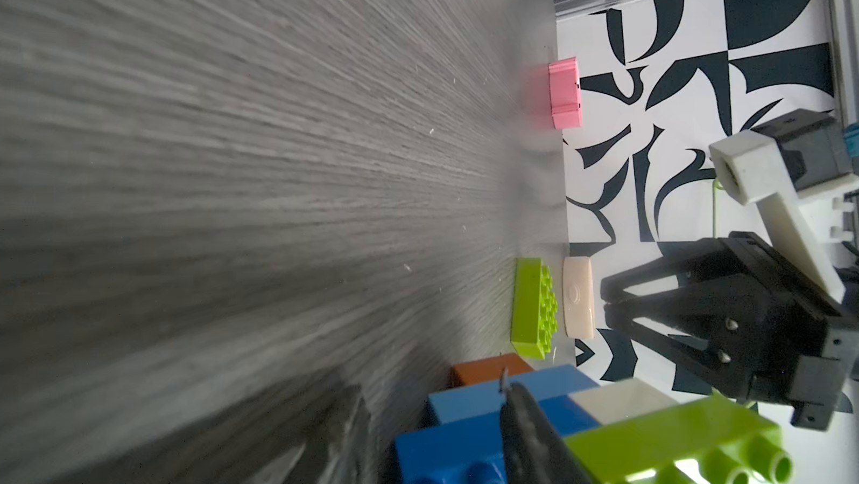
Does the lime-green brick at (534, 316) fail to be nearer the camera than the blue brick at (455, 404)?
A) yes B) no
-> A
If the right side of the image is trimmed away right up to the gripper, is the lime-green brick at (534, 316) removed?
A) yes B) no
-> A
